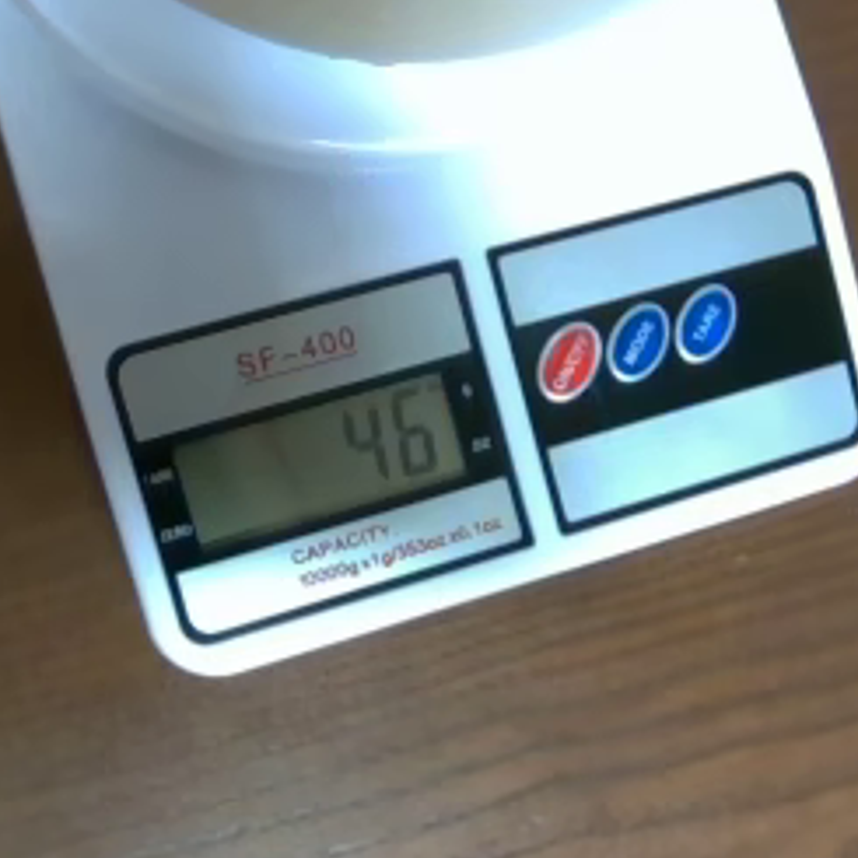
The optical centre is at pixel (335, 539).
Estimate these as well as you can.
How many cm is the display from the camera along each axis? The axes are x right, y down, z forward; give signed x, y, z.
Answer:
(0.5, -1.6, 20.9)
